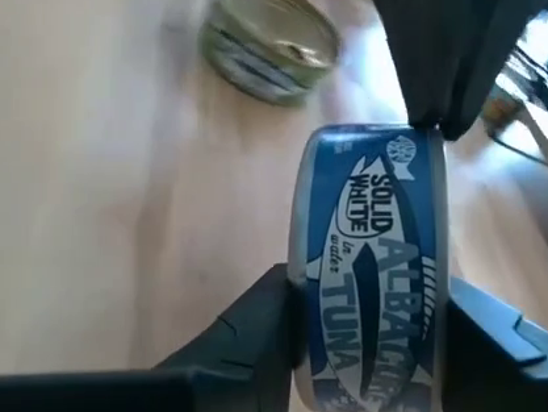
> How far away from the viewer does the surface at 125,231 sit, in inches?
It's 6.7 inches away.
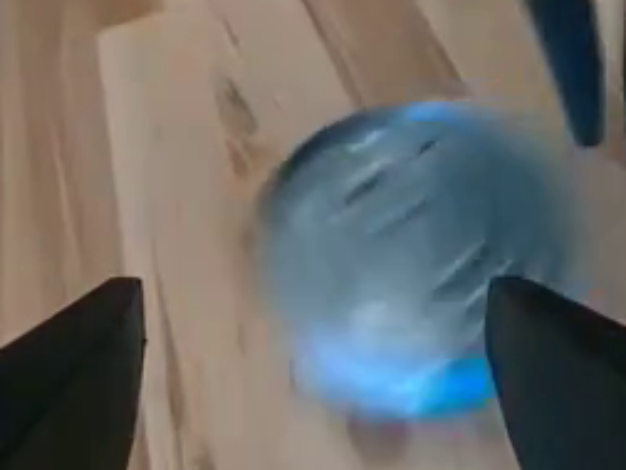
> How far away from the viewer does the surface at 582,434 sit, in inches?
It's 3.4 inches away.
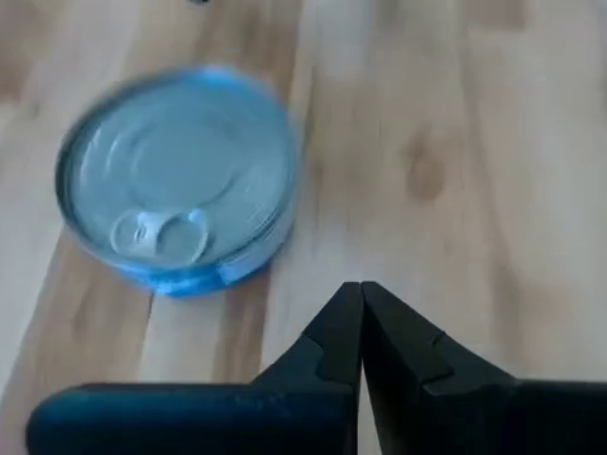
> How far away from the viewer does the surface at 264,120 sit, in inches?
It's 6.2 inches away.
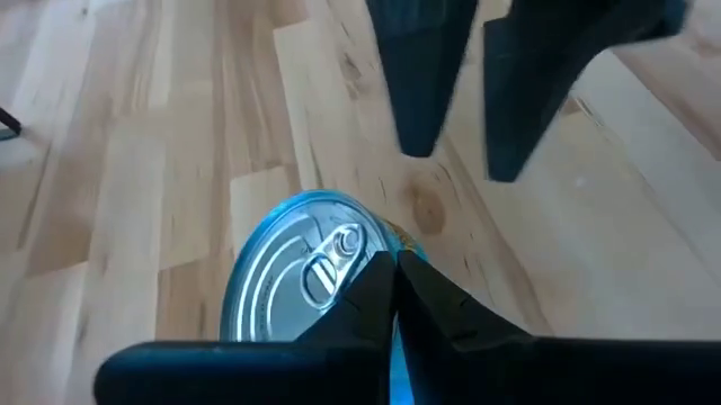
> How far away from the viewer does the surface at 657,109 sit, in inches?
It's 8.4 inches away.
